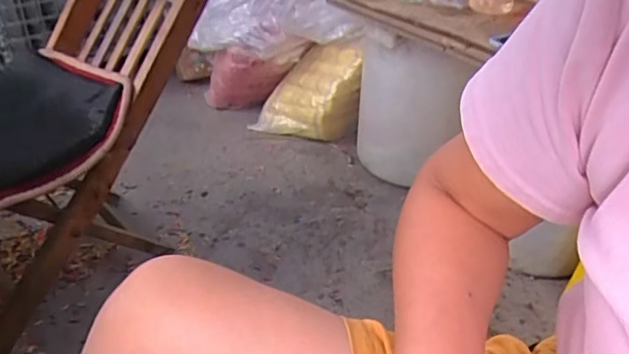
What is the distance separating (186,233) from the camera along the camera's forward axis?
125.9 cm

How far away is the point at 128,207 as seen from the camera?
132.4 centimetres

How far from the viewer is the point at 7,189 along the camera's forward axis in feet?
2.626

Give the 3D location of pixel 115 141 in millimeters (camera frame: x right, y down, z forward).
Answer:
(-328, -58, 913)

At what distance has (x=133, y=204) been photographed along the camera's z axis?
133.5 cm

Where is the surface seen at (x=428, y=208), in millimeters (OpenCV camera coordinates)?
(76, 21, 373)

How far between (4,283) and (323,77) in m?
0.871

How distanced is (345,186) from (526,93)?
1.160m

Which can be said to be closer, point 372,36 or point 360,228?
point 372,36

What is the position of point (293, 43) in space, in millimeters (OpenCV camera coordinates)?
(-55, -347, 1436)

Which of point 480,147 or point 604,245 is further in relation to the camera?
point 480,147

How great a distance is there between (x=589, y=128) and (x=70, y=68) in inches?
40.22

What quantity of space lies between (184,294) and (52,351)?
0.723 meters

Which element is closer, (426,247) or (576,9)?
(576,9)

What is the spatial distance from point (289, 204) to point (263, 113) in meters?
0.334

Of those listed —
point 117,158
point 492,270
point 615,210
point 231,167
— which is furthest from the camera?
point 231,167

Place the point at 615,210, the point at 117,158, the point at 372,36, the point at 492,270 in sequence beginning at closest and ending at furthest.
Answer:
the point at 615,210, the point at 492,270, the point at 117,158, the point at 372,36

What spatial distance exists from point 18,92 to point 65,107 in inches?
3.83

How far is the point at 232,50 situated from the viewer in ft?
4.676

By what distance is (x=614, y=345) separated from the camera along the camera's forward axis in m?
0.224

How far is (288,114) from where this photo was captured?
5.069 ft

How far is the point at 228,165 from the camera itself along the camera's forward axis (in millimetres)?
1459

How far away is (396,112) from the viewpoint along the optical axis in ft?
4.254
